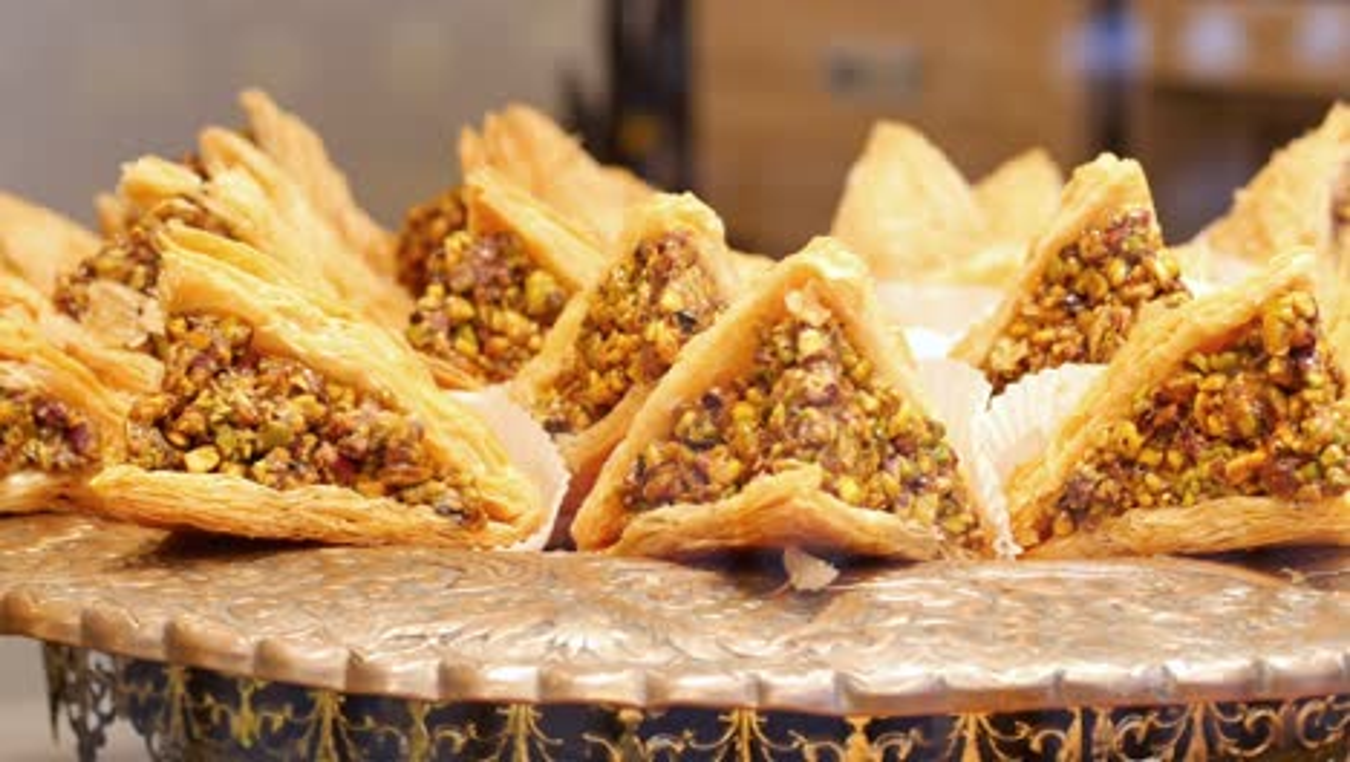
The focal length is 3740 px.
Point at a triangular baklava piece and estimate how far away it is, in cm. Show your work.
Location: (301, 422)
Edge pixels: (157, 353), (537, 520)
Size in the image = √((537 − 157)² + (520 − 353)²) = 415 px
True size ≈ 6.0 cm
Depth = focal length × true size ÷ size in the image = 3740 × 6.0 ÷ 415 = 54.1 cm
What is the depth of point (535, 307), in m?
0.607
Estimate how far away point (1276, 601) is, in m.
0.506
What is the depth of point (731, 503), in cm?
50.3
